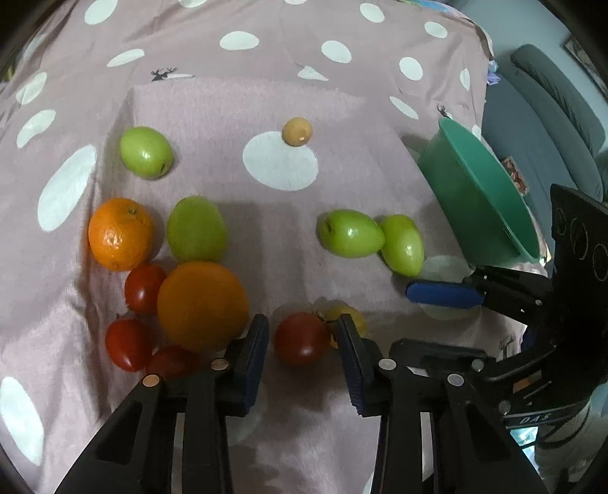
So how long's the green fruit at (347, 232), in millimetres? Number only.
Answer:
46
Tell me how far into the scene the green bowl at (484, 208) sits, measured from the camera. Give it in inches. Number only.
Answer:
6.0
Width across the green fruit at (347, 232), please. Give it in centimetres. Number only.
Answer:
3.2
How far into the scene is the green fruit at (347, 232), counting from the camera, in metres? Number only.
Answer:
0.148
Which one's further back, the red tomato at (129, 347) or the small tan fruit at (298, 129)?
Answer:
small tan fruit
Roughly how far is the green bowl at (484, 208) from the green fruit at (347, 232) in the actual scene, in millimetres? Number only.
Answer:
131
